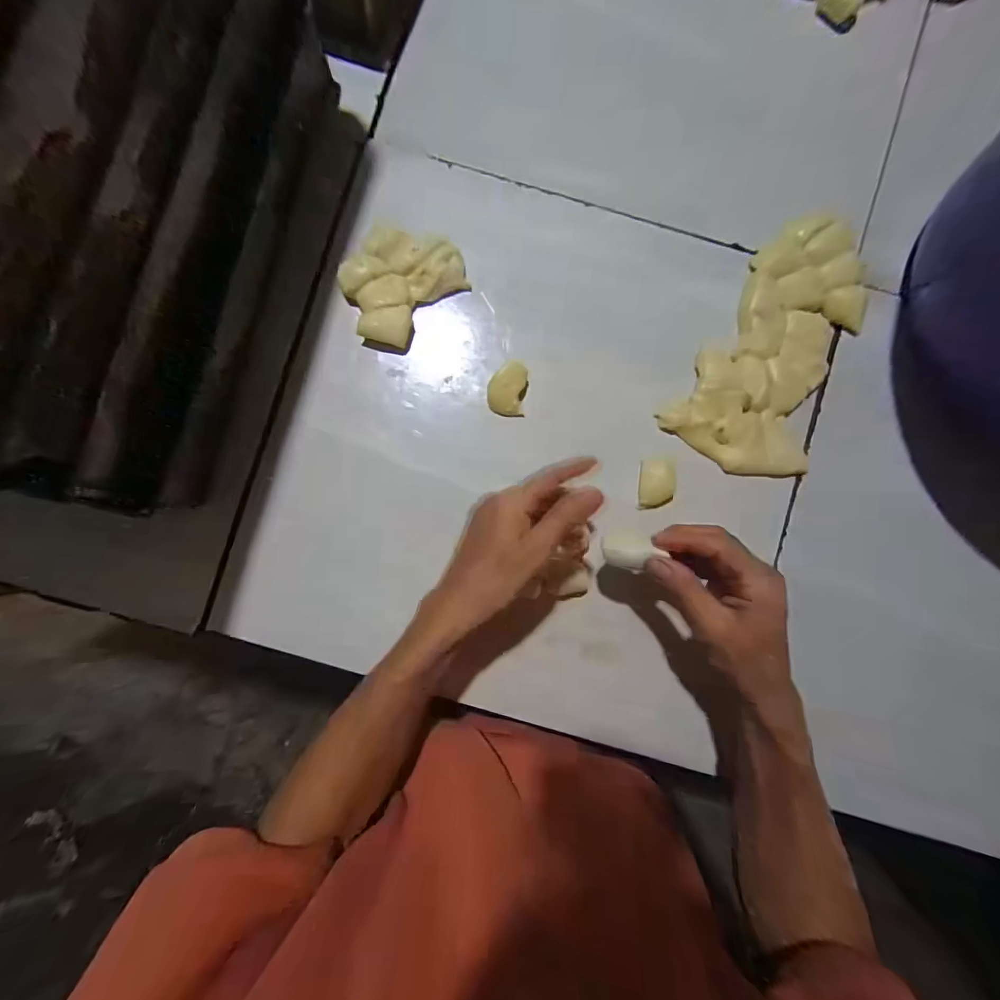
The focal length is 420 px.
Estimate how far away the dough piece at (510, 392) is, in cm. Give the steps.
Edge pixels: (509, 360), (509, 417)
Real span ≈ 5.3 cm
Apparent span = 417 − 360 = 57 px
Distance = focal length × real span / apparent span = 420 × 5.3 / 57 = 39.1 cm
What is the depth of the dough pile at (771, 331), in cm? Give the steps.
Edge pixels: (850, 226), (707, 458)
Real span ≈ 26.3 cm
Apparent span = √((850 − 707)² + (458 − 226)²) = 273 px
Distance = focal length × real span / apparent span = 420 × 26.3 / 273 = 40.5 cm
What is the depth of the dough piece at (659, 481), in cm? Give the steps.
Edge pixels: (656, 458), (656, 508)
Real span ≈ 4.7 cm
Apparent span = 508 − 458 = 50 px
Distance = focal length × real span / apparent span = 420 × 4.7 / 50 = 39.5 cm
